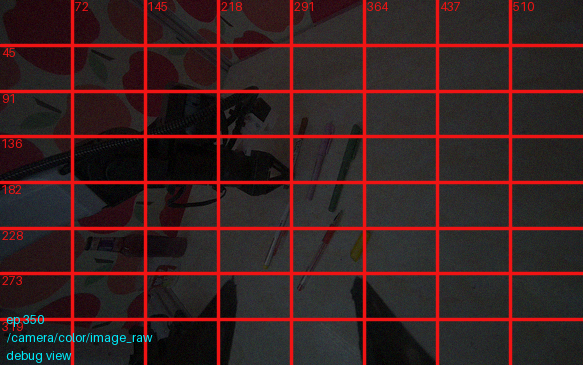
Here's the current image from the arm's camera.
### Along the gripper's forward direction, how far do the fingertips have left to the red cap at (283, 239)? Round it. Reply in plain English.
Ignoring sideways offset, the red cap at (283, 239) is ahead of the fingertips along the gripper's pointing direction by 9 inches.

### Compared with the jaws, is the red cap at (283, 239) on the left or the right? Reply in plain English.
To reach the red cap at (283, 239), the hand has to go left.

